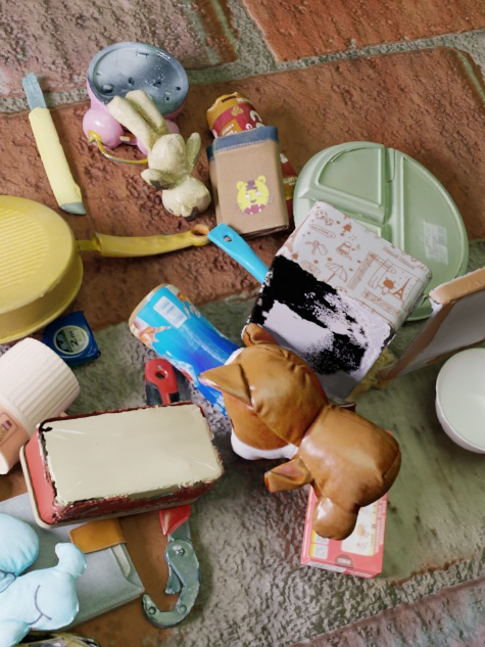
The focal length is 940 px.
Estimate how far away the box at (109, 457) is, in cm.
84.8
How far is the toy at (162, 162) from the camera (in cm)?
103.3
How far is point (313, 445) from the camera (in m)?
0.804
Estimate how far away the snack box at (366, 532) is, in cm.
93.5
